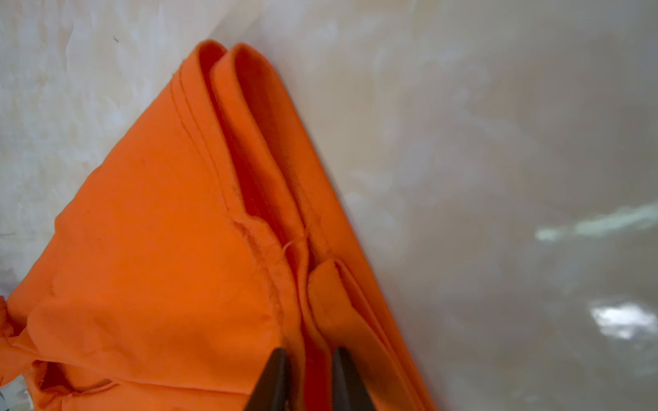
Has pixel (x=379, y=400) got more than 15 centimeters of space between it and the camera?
No.

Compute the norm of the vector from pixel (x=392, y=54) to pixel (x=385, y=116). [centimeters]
About 1.5 centimeters.

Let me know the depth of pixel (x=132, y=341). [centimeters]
About 15.1 centimeters.

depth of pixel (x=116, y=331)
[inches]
About 6.2 inches.

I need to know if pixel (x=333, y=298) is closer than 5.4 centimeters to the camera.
No.

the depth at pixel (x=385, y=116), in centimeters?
About 8.4 centimeters.

